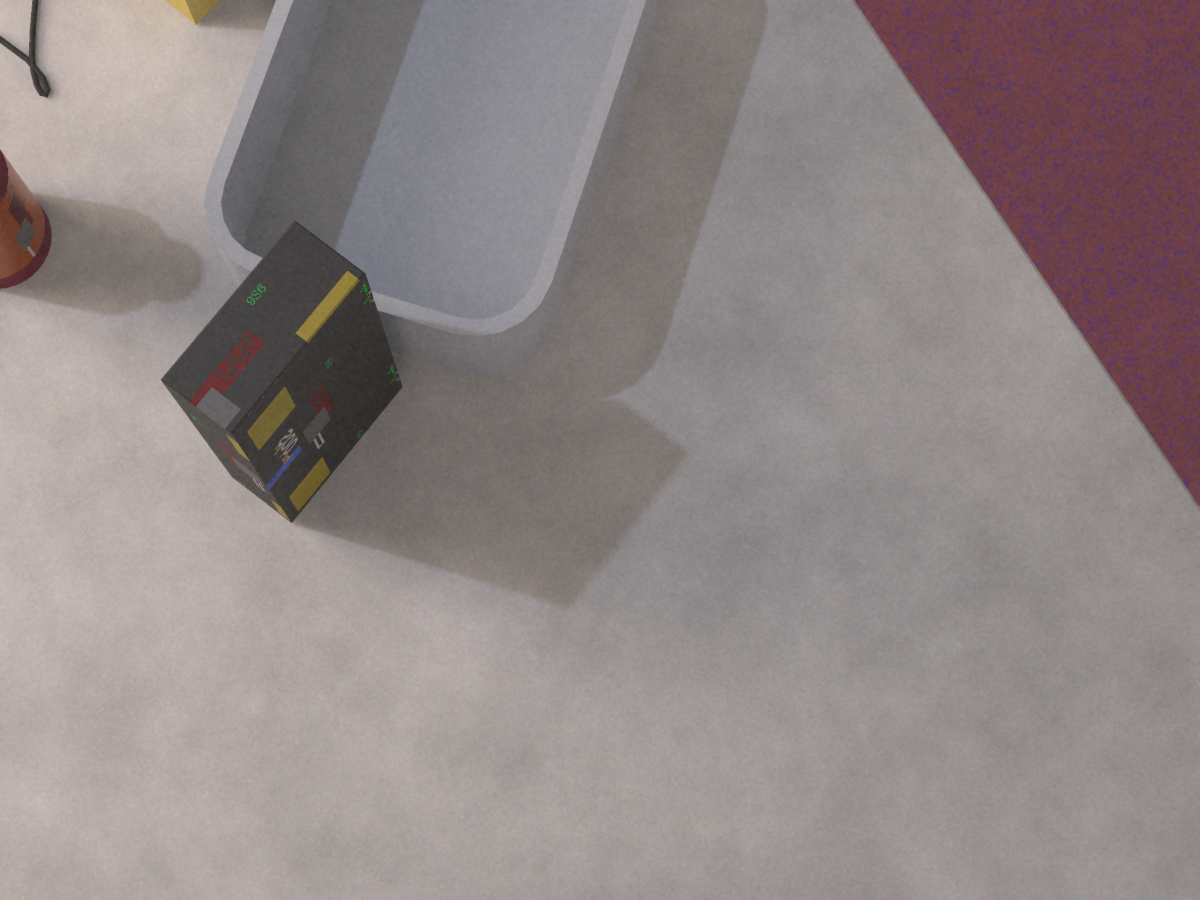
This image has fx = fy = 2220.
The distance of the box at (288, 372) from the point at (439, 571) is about 0.193 meters.
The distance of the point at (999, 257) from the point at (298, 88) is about 0.364 meters.
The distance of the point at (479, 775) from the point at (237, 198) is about 0.302 meters.
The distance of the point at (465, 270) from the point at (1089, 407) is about 0.316 meters.
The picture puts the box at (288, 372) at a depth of 0.912 meters.
